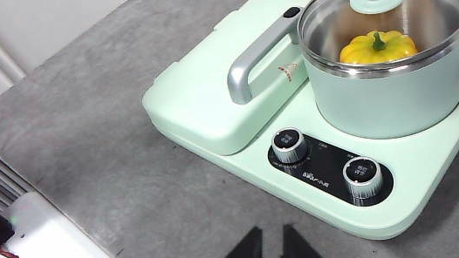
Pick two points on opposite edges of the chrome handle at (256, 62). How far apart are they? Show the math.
Real span: about 12.7 cm
Opposite edges: (230, 94), (300, 10)
Apparent span = sqrt((300 - 230)^2 + (94 - 10)^2) = 109 px
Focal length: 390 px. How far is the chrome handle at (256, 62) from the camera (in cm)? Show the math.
Depth = focal length * real span / apparent span = 390 * 12.7 / 109 = 45.4 cm
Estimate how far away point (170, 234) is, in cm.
45.1
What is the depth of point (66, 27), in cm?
142.8
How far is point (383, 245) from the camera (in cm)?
37.3
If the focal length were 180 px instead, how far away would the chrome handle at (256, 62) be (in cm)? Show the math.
Depth = focal length * real span / apparent span = 180 * 12.7 / 109 = 21.0 cm
